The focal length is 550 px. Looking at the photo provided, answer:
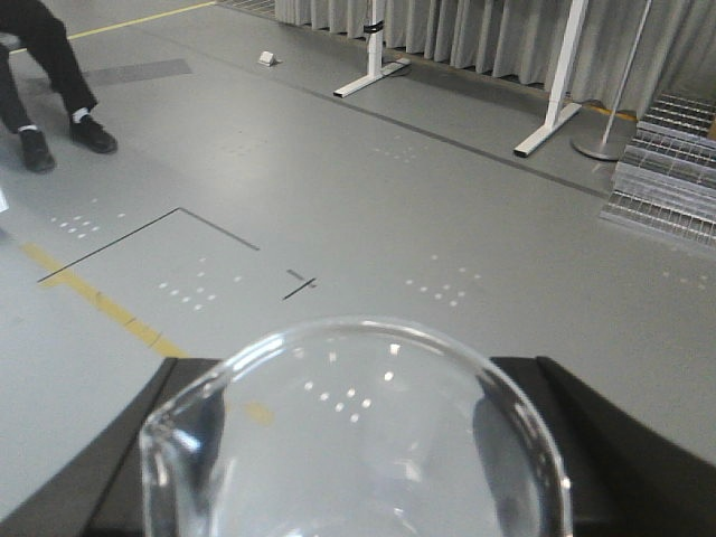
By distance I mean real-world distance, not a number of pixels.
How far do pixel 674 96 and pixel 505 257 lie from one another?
1336mm

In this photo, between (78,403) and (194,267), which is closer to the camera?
(78,403)

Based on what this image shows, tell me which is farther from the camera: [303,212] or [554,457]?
[303,212]

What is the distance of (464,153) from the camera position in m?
2.452

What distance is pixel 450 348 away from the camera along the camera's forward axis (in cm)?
11.8

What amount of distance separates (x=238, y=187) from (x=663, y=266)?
155.4 centimetres

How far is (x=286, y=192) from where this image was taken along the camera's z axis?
2.164m

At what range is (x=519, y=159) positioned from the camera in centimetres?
242.7

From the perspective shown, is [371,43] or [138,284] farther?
[371,43]

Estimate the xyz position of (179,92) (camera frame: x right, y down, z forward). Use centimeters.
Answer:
(-92.1, -83.0, 291.3)

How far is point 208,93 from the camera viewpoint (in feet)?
9.540

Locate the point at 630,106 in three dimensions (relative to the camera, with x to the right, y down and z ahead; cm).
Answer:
(135.2, -71.2, 275.4)

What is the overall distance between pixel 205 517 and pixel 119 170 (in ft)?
7.797

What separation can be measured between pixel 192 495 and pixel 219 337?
1.513 meters

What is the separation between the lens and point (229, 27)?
12.462ft

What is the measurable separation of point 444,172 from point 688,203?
90.3 centimetres

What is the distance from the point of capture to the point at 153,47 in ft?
11.302

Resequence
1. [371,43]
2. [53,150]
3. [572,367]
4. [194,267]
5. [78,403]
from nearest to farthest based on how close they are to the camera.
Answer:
[78,403] < [572,367] < [194,267] < [53,150] < [371,43]

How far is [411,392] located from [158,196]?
2.158m

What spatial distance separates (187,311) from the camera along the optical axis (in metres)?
1.640

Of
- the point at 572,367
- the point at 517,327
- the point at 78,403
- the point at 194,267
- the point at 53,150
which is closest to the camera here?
the point at 78,403

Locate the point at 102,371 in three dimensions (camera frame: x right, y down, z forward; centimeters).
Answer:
(-66.1, 31.6, 145.8)

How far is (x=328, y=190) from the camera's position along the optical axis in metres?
2.186
